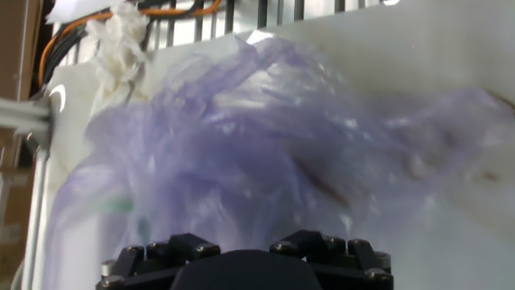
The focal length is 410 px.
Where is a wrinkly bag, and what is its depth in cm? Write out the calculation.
Position in the image: (255, 155)
Opposite edges: (72, 173), (511, 112)
Size in the image = sqrt((511 - 72)^2 + (173 - 112)^2) = 443 px
Physical size: about 31.2 cm
Distance = focal length * physical size / size in the image = 410 * 31.2 / 443 = 28.9 cm
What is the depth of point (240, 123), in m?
0.28
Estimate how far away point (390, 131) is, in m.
0.33
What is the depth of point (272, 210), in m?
0.27
